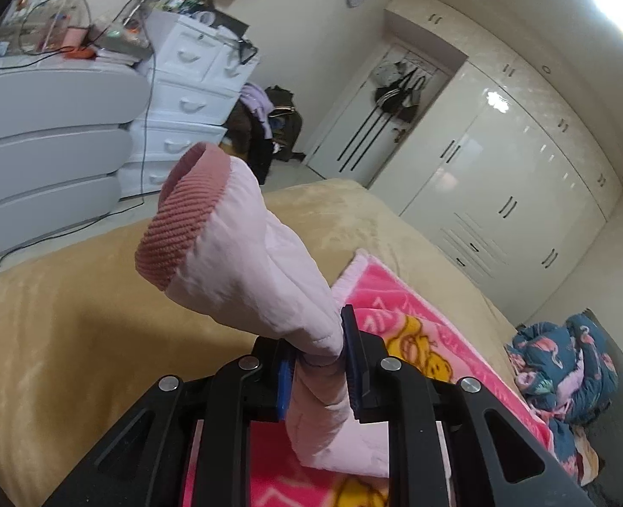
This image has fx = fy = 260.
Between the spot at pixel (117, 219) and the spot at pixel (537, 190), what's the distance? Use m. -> Approx. 3.21 meters.
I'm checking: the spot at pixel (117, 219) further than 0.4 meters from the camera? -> Yes.
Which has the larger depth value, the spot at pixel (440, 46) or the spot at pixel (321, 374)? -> The spot at pixel (440, 46).
